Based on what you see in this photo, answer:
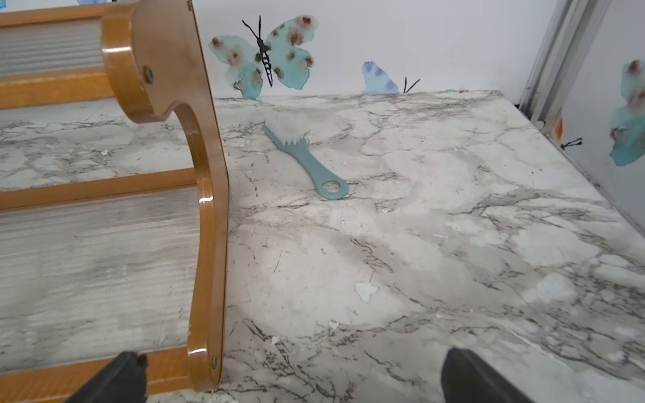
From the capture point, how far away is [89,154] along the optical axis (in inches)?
13.68

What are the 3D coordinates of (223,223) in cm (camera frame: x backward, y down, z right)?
(-24.1, 1.6, -7.8)

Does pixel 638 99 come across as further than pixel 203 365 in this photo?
Yes

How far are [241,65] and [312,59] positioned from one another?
0.333 ft

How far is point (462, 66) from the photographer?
0.45 m

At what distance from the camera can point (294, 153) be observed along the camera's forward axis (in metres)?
0.35

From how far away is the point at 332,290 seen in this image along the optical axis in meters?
0.23

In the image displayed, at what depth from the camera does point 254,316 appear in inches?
8.30

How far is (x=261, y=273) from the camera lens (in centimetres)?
23.6

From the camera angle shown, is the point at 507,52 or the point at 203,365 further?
the point at 507,52

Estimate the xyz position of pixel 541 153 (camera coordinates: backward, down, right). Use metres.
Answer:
(-0.355, -0.047, 0.222)

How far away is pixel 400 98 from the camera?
45.4cm

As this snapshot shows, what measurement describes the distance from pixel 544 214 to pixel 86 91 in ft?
1.08

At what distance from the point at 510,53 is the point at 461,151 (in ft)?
0.59

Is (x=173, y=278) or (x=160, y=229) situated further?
(x=160, y=229)

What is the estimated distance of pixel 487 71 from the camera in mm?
452

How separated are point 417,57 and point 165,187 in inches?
14.08
